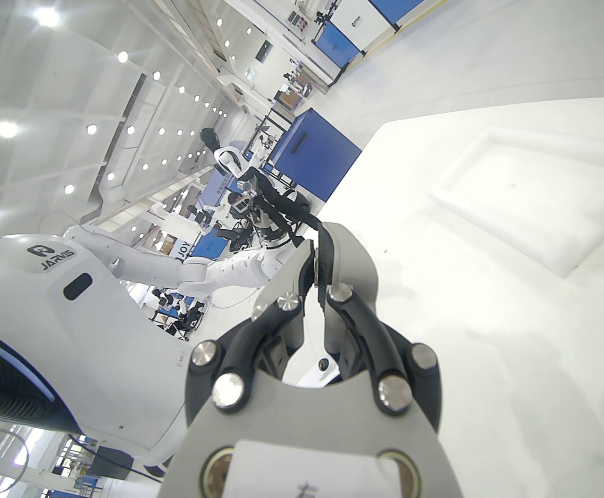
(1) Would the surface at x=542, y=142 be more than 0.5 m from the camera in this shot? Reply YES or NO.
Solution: NO
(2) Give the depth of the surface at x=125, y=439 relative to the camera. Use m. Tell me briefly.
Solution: About 0.348 m from the camera.
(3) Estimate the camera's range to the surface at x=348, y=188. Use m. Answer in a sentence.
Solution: It's about 0.822 m away.
